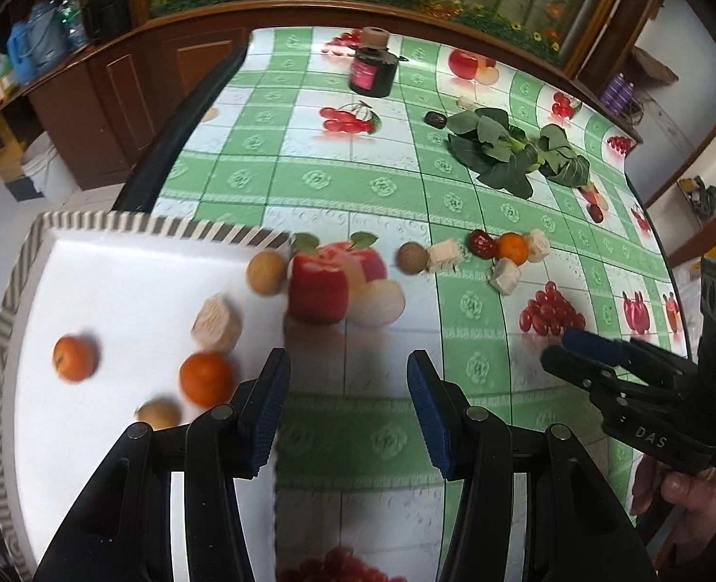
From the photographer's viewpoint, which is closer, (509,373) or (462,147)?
(509,373)

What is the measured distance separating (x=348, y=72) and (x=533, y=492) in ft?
1.543

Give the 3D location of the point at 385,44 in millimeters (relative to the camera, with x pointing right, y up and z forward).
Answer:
(35, 288, 257)

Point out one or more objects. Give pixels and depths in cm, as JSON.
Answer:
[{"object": "beige block", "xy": [216, 323], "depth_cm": 15.6}, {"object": "brown fruit", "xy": [411, 258], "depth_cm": 20.3}]

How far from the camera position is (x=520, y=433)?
2.84 inches

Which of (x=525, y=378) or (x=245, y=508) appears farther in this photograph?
(x=525, y=378)

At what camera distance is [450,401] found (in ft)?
0.281

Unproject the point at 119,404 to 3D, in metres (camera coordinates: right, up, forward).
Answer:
(-0.151, -0.073, 0.132)

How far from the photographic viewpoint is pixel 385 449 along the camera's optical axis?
0.545 feet

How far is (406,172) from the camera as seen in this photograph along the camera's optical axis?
0.867 ft

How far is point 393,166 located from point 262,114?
6.26 inches

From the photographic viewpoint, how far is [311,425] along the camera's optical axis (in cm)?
16.5

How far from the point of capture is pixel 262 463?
72mm

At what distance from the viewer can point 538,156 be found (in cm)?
29.6

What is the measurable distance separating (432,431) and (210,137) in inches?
12.25

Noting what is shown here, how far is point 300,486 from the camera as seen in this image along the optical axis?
147 mm

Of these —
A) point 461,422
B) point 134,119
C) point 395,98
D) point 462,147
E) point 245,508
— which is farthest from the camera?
point 134,119

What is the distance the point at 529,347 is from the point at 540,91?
0.456 metres
